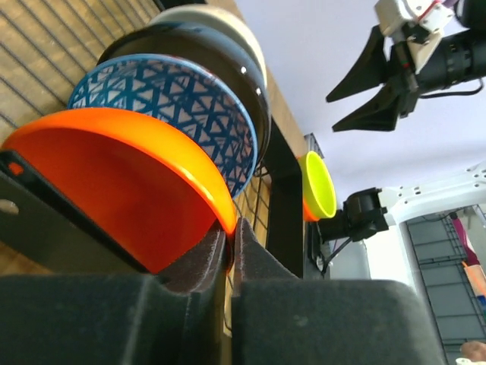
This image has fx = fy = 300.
Q1. the white bowl located at (x=209, y=15) less than 30 cm from the end effector fingertips
True or false?
A1. true

Q2. How far are the gripper fingertips from the blue-white patterned bowl located at (x=165, y=87) (cm)?
A2. 10.8 cm

